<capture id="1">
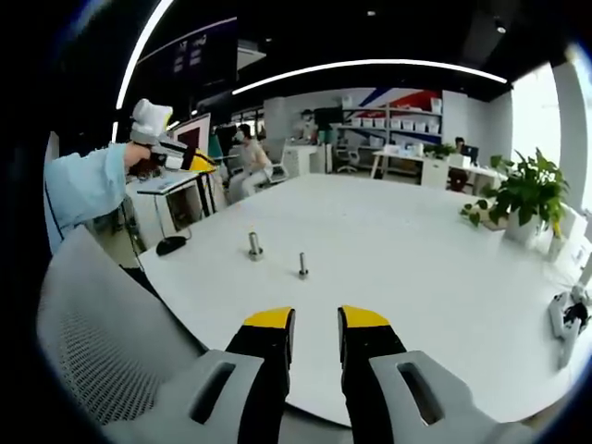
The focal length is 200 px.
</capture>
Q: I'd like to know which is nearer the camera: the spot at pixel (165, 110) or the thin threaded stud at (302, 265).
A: The spot at pixel (165, 110) sits closer.
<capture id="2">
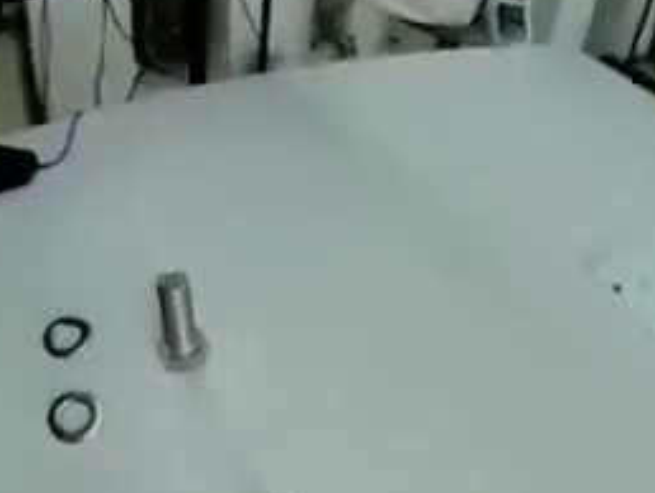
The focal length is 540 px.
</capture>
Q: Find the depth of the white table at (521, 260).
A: 0.4 m from the camera.
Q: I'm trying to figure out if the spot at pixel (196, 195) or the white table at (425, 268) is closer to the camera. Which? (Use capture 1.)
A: Looks like the white table at (425, 268).
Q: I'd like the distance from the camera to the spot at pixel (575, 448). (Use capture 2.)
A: It's 0.3 m away.
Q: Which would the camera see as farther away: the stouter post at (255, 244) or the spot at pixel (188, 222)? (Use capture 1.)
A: The spot at pixel (188, 222) is more distant.
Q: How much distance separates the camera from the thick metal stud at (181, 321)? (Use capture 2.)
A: I'd estimate 0.3 m.
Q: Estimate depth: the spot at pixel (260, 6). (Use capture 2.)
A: I'd say 2.0 m.
